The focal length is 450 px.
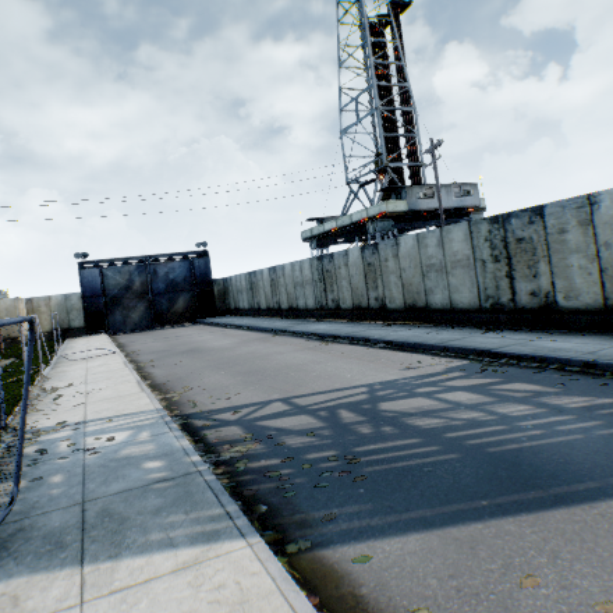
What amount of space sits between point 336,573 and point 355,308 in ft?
58.9

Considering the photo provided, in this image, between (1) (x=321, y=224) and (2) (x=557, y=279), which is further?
(1) (x=321, y=224)

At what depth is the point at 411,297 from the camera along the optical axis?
18.0m

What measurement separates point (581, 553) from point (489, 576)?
0.79 metres

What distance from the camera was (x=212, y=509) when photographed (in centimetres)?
455

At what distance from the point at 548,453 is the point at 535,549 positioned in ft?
6.76

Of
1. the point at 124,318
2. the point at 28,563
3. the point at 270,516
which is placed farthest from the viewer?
the point at 124,318

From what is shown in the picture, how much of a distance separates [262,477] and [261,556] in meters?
1.99

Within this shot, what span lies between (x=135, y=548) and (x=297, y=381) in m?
7.14

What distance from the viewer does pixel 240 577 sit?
347 centimetres

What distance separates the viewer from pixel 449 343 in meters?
12.8

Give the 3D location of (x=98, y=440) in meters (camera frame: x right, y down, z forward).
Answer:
(-3.43, 2.20, 7.08)

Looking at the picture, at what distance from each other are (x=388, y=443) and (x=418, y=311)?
11819mm

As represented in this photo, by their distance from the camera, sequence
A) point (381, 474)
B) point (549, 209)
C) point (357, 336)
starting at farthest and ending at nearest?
point (357, 336), point (549, 209), point (381, 474)

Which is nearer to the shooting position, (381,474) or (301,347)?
(381,474)

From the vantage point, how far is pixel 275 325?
79.9 ft

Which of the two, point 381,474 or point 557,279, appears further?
point 557,279

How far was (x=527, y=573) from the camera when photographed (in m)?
3.67

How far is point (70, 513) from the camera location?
4.67 m

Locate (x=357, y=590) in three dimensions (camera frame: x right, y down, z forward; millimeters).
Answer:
(358, 2134, 3579)

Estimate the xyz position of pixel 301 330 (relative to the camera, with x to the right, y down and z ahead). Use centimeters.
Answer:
(-32, 105, 2010)

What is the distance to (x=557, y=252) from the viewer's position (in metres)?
12.7

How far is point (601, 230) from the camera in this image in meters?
11.6
